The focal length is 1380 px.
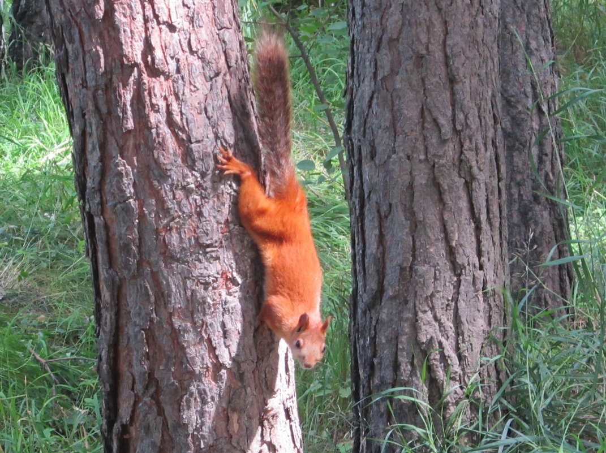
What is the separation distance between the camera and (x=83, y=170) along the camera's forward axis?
376 cm

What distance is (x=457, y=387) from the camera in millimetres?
4609

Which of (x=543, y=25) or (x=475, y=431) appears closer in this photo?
(x=475, y=431)

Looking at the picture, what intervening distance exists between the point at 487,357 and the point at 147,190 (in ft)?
5.23

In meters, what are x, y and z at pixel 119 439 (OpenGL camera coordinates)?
(-0.55, -0.64, -4.16)

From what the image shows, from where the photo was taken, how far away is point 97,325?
4133 millimetres

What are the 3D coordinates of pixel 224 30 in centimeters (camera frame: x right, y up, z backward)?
(-21, 53, -368)

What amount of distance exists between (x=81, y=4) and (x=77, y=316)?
13.7 feet

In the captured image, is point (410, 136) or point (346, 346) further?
point (346, 346)

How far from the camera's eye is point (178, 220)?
3.71m

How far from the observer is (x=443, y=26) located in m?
4.31

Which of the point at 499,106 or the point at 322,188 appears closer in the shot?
the point at 499,106

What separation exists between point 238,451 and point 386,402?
0.77 meters

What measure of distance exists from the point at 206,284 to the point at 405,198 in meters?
0.95

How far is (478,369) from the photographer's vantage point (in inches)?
183

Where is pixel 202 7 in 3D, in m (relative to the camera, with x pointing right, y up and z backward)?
(-0.26, 0.57, -3.54)

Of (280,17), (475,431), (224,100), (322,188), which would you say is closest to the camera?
(224,100)

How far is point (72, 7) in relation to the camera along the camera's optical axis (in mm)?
3387

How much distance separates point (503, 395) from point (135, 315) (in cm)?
144

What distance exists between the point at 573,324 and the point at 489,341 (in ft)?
3.83

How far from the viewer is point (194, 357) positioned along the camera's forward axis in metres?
3.91

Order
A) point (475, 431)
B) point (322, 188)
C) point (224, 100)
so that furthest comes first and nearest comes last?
point (322, 188)
point (475, 431)
point (224, 100)

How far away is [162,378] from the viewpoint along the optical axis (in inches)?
155
